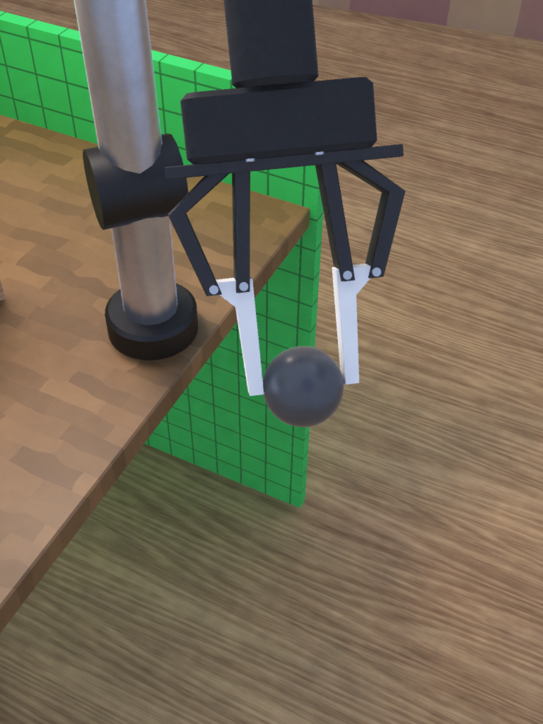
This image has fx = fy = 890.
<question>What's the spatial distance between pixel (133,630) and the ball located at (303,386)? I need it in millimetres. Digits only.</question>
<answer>1070</answer>
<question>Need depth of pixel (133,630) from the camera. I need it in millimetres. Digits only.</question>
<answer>1405</answer>
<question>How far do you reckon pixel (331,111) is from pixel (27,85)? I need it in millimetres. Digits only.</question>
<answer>876</answer>
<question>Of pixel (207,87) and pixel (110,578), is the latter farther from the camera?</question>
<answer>yes</answer>
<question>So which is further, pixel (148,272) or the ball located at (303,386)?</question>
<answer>pixel (148,272)</answer>
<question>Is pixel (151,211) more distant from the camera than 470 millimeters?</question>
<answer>yes</answer>
